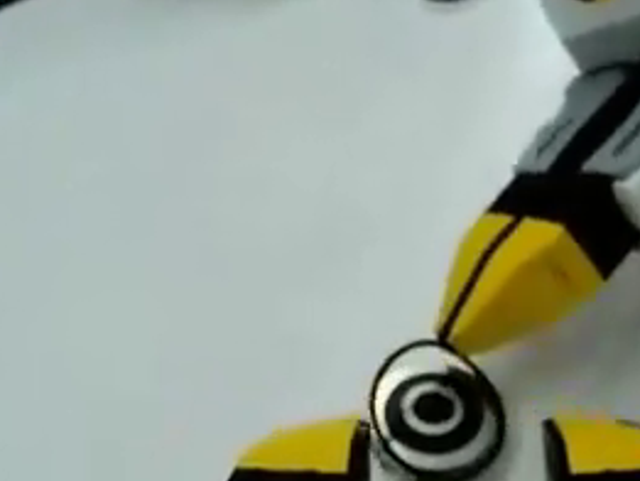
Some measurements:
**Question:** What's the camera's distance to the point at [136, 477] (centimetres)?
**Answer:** It's roughly 16.6 centimeters from the lens.

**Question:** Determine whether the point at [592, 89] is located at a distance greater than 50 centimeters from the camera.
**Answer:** No.

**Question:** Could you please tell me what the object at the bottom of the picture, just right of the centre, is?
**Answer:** A round object with concentric black and silver-white rings

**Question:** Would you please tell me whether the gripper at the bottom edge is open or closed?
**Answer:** The gripper is open, with a gap between its two fingers.

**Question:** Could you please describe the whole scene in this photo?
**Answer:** A round object with black and silver-white concentric rings sits near the bottom of the view, between yellow and black gripper fingers. Another yellow and black pointed part, joined to a grey section, reaches in from the right and its tip meets the round object. The background is a plain, pale grey-white surface.

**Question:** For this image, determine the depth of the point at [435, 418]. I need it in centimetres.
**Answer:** Estimated at 15.3 centimeters.

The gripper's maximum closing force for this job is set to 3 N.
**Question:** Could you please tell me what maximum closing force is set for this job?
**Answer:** The maximum closing force is set to 3 N.

